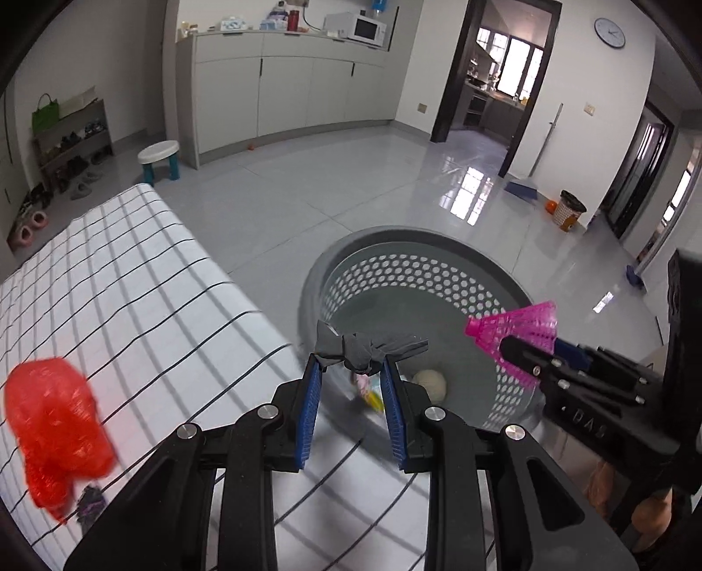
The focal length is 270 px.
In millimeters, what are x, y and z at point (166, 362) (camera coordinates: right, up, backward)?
(-151, -56, -177)

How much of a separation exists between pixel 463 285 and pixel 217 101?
5.076ft

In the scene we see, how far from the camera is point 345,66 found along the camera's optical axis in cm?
147.4

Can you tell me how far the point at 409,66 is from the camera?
73.86 inches

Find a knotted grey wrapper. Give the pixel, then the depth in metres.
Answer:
(364, 347), 0.128 metres

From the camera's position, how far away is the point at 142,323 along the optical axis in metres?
0.19

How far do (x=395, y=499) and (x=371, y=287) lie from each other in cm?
25.8

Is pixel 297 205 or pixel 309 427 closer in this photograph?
pixel 309 427

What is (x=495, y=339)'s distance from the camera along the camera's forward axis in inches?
6.83

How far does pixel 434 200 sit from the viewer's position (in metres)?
1.38

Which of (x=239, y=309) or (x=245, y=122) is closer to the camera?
(x=239, y=309)

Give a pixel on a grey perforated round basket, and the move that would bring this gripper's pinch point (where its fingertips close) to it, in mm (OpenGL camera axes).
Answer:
[439, 237], offset (110, 105, -187)

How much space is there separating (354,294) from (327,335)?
20.9cm

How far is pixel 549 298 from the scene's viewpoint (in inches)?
39.90

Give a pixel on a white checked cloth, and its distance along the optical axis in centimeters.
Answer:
(132, 286), 21.5 centimeters

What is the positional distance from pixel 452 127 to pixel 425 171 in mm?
2054

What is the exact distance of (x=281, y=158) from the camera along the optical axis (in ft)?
4.73

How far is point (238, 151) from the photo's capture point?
1.43 meters

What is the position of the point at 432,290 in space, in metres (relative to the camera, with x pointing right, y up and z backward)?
(0.114, 0.005, -0.366)

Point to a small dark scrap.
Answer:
[90,505]

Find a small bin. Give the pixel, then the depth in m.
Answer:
(569,210), 1.476 m

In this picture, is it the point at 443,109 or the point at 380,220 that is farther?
the point at 443,109

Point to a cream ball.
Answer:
(431, 384)
